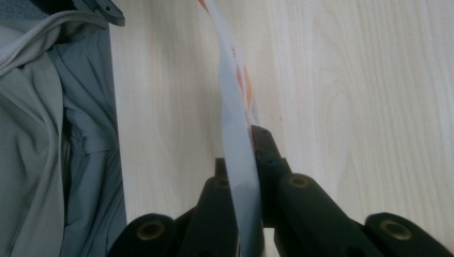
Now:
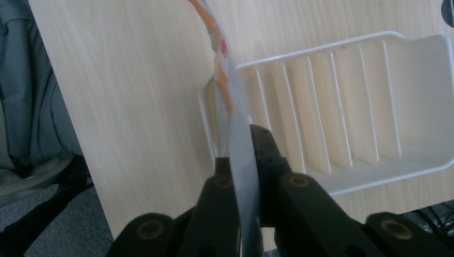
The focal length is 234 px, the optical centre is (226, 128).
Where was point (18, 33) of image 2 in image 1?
[99, 162]
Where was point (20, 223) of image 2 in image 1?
out of view
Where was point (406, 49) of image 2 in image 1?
out of view
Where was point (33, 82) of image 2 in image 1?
[97, 204]
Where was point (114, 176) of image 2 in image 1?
out of view
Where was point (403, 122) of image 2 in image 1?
out of view
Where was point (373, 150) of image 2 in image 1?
out of view
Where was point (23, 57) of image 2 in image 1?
[96, 183]
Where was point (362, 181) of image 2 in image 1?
out of view
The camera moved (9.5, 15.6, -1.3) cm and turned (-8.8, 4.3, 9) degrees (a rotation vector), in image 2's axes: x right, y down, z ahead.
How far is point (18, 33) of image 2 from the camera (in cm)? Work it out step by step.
Same point in image 1: (99, 162)
Lens distortion: small
Without the rotation = (99, 162) rotated by (8.8, -4.3, -9) degrees = (82, 148)
Shift in y = 148 - 33 = 115 px
Pixels from centre = 148 - 128 = 20 px
Depth = (focal length · move down - pixels from centre · move ahead) / shift = (234 · 15.6 - 20 · (-1.3)) / 115 = (3650.4 - (-26)) / 115 = 3676.4 / 115 = 32.0 cm
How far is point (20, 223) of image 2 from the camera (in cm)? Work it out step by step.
Same point in image 1: out of view, so can't triangulate
Estimated depth ≈ 37.2 cm
